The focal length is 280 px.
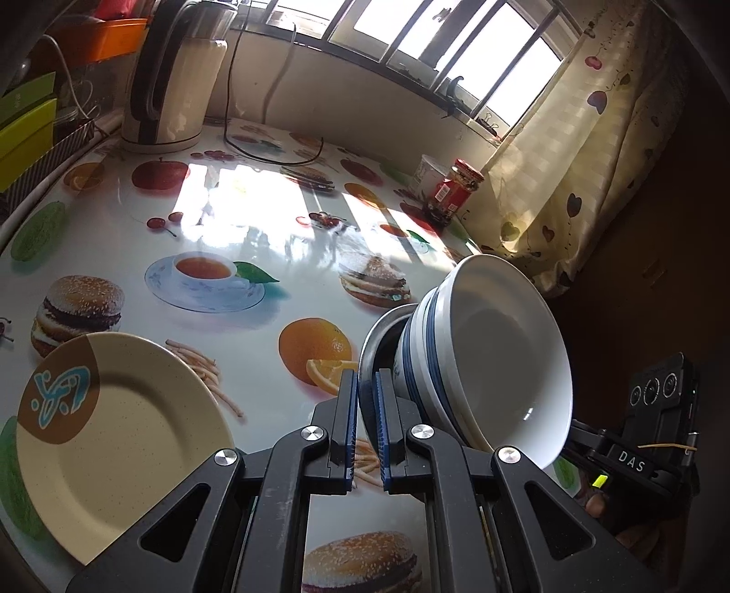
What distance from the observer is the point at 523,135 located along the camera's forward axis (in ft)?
1.69

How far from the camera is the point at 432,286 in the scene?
1.210 ft

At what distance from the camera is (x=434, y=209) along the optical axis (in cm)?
50.2

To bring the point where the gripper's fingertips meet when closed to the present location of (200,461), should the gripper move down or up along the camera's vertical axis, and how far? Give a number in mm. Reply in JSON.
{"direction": "down", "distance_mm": 48}

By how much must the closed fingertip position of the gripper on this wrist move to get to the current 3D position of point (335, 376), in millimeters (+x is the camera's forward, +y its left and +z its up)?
(91, 22, -23)

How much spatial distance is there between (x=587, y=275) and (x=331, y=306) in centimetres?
107.5

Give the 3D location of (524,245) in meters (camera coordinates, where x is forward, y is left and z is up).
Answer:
(0.640, -0.428, 0.160)

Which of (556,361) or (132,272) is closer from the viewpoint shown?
(556,361)

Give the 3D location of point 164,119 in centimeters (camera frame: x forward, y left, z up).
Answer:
(24.2, 26.8, 25.2)

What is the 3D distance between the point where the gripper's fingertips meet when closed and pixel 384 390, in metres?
0.03

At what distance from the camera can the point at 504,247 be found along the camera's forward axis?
64.1 cm

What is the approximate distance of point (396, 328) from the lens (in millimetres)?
141

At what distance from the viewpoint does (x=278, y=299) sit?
9.44 inches

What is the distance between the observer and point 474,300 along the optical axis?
0.15 m

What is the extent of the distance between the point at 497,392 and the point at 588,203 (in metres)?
0.65

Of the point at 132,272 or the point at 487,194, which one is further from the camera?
the point at 487,194

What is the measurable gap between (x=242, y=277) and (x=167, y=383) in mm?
127

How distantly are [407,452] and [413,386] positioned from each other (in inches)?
1.36

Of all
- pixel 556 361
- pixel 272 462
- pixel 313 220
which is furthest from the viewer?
pixel 313 220

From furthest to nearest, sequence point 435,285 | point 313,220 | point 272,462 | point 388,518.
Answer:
point 435,285 > point 313,220 > point 388,518 > point 272,462

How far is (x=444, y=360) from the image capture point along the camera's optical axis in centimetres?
9.3

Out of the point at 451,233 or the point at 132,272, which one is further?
the point at 451,233

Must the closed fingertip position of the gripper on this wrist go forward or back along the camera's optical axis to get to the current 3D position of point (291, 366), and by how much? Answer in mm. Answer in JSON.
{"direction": "forward", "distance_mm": 77}

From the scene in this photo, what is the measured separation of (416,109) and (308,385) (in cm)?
64.2

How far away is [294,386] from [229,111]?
586 mm

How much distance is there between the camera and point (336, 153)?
1.745 feet

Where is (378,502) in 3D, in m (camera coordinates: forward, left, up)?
(0.167, -0.011, -0.143)
